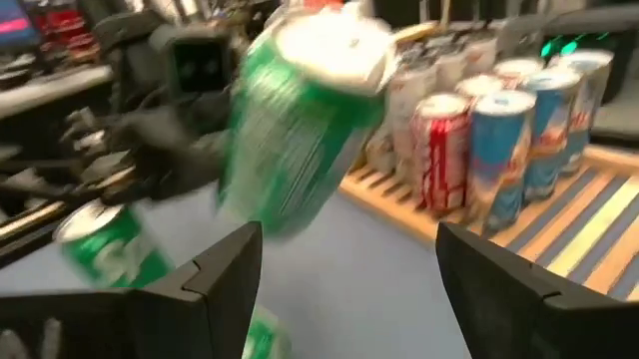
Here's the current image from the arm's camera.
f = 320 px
> How far away along the pointing direction is the green canned beverage @ (x=318, y=66) from the gripper fingertips? [m]
approx. 0.038 meters
> Which direction and how far sideways to align the fingertips with the blue-tabbed can @ (x=553, y=84)? [m]
right by 0.213 meters
> The Coke can @ (x=440, y=125), left of the hand or right of it?
right
> Looking through the wrist camera, do I go up or down to face the blue-tabbed can @ (x=553, y=84) head-on?
up
> So is the green canned beverage @ (x=318, y=66) left of the fingers, or right of them?
left
> In the robot's wrist image, does the tool tip move up or down to aim at the green canned beverage @ (x=318, y=66)?
up
